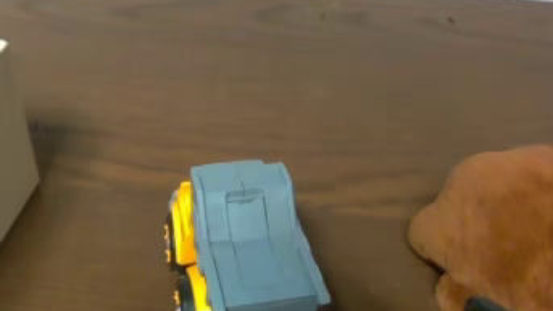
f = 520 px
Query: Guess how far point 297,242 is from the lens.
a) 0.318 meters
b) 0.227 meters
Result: b) 0.227 meters
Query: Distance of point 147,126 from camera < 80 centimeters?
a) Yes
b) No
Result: a) Yes
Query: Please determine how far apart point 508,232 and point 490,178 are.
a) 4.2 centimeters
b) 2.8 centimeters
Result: b) 2.8 centimeters
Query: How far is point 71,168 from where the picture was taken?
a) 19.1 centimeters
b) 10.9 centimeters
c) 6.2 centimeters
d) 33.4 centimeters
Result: d) 33.4 centimeters
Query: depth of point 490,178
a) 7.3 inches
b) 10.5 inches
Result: b) 10.5 inches
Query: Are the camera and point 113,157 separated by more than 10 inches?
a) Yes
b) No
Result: a) Yes
